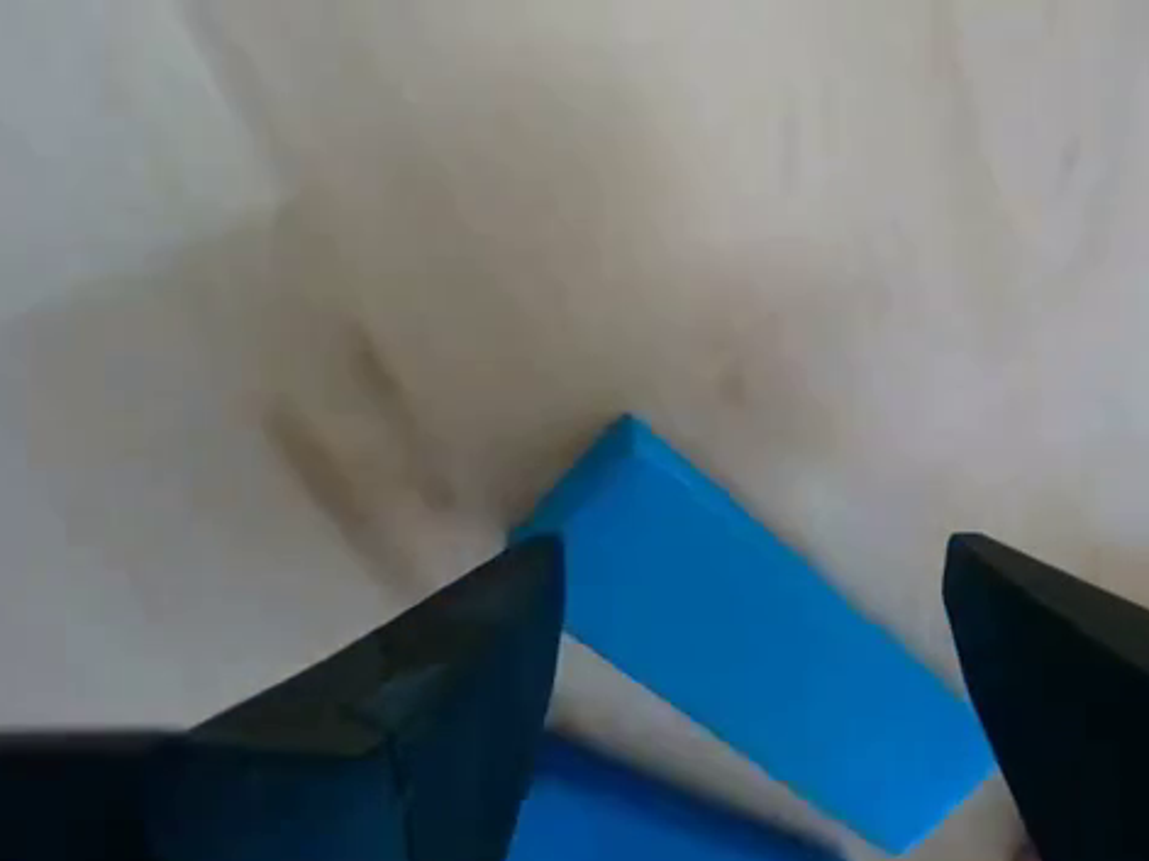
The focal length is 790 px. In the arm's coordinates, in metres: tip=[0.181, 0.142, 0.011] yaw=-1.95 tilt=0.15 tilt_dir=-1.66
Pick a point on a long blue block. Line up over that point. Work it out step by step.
Long blue block: pixel (752, 640)
Going straight down, the gripper lands at: (746, 534)
Offset right in the image ≈ 0.002 m
Offset up in the image ≈ -0.019 m
Image right, in the arm's axes = (cos(yaw), sin(yaw)) = (cos(-1.95), sin(-1.95)) = (-0.370, -0.929)
Image up, in the arm's axes = (-sin(yaw), cos(yaw)) = (0.929, -0.370)
Move = offset right * image right + offset up * image up = 0.002 * (-0.370, -0.929) + (-0.019) * (0.929, -0.370) = (-0.018, 0.005) m
Target = tip + move = (0.181, 0.142) + (-0.018, 0.005) = (0.163, 0.147) m
Length of the move = sqrt((-0.018)^2 + 0.005^2) = 0.019 m
Lined up to begin with (within 0.02 m)? 0.019 < 0.02, so yes
